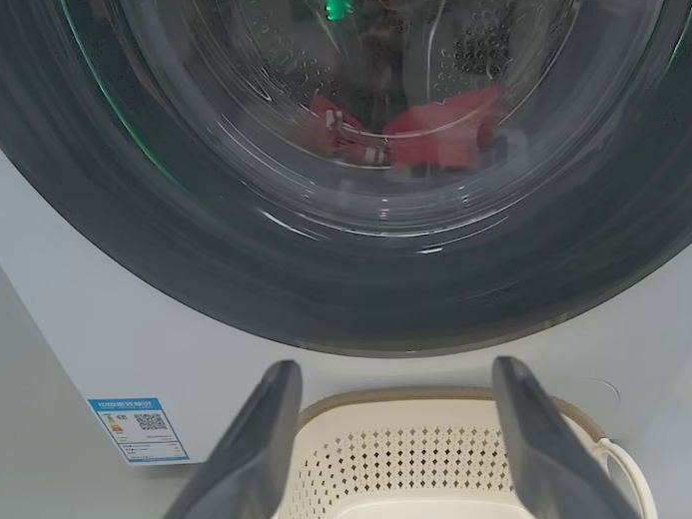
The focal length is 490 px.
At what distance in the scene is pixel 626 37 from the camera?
286 mm

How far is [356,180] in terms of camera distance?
0.35 m

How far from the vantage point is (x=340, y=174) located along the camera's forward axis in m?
0.35

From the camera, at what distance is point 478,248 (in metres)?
0.33

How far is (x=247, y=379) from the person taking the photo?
420 millimetres

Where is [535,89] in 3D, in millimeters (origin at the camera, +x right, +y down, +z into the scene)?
(125, -112, 323)

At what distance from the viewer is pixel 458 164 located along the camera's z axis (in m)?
0.35

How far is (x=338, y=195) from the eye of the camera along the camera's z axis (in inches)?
13.91

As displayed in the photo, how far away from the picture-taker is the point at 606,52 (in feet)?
0.97

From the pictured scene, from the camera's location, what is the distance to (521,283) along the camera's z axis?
33.0 cm
